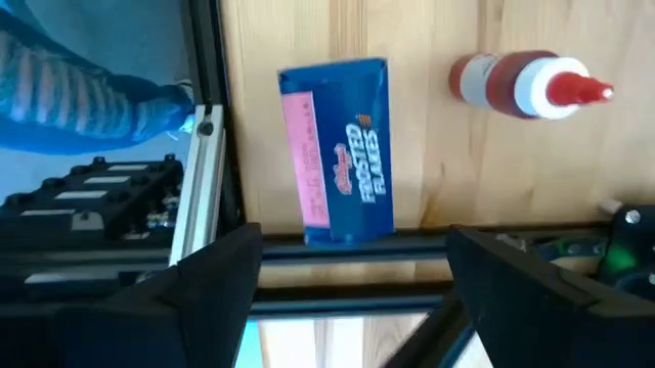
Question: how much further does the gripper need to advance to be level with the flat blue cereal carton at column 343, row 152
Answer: 0.026 meters.

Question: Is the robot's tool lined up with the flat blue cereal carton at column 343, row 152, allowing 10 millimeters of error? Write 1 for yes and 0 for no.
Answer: 0

